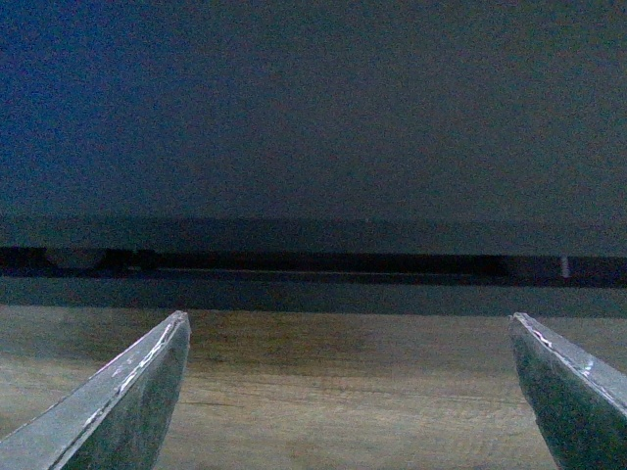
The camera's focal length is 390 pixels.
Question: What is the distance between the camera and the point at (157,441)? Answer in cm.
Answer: 8.6

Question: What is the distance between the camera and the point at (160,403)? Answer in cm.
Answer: 8.6

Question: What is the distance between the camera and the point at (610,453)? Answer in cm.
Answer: 7.1

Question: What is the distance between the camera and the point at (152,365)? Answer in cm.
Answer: 8.1

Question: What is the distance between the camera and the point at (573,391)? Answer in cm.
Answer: 7.9

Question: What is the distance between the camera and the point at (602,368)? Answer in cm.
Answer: 7.7

